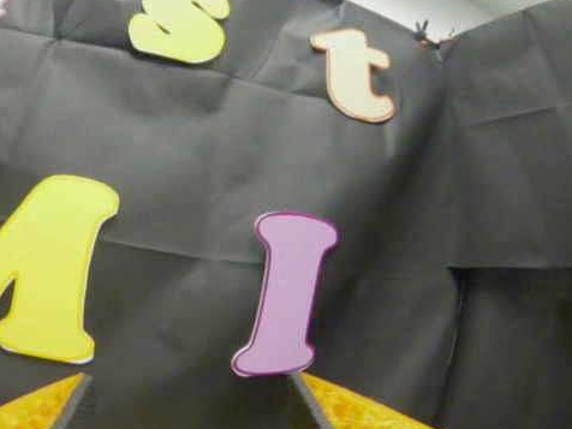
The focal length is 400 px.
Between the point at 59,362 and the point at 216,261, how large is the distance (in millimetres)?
292

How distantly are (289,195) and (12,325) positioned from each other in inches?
19.77

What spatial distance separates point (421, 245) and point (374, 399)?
36.7 cm

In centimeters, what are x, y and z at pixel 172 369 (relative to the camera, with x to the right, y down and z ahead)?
(-15.6, 26.0, 50.5)

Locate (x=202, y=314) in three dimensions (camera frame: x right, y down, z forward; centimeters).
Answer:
(-11.9, 16.9, 54.3)

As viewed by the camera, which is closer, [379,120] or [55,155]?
[55,155]

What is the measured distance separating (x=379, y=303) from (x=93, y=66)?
0.72m

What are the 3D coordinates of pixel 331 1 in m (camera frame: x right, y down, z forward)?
(0.155, -0.632, 0.880)

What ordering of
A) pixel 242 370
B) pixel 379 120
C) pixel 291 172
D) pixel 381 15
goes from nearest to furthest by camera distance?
pixel 242 370, pixel 291 172, pixel 379 120, pixel 381 15

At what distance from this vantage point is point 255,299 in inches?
23.09

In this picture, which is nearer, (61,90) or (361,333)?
(61,90)

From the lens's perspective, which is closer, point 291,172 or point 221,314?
point 221,314

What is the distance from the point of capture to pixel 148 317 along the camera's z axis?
0.51 m

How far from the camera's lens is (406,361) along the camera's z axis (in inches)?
28.32

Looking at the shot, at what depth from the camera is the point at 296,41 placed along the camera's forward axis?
788 millimetres

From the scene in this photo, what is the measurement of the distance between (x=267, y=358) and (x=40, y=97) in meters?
0.60

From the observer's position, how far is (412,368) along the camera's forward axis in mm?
720

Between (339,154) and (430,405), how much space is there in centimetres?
64.8

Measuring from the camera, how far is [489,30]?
80.4 centimetres

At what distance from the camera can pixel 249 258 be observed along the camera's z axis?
0.60 metres

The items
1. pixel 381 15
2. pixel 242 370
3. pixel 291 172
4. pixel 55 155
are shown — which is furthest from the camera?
pixel 381 15

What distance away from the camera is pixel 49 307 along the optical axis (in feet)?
1.45

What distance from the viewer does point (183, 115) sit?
0.62 metres
